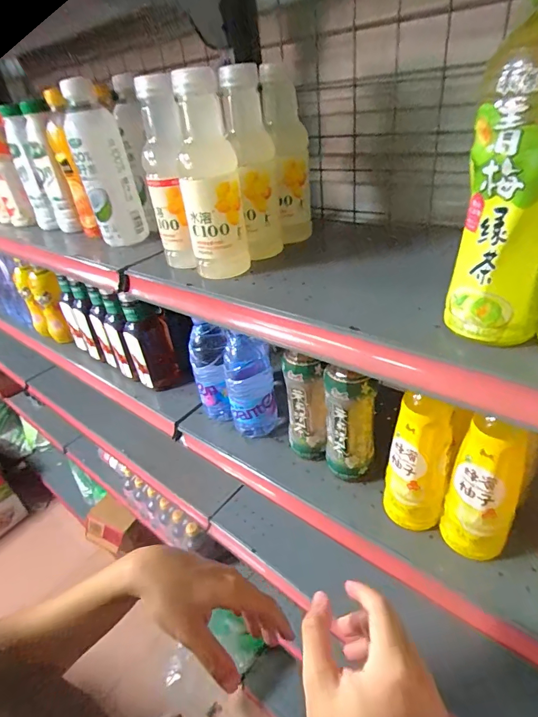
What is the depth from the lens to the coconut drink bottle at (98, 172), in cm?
58.3
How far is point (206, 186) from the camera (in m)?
0.407
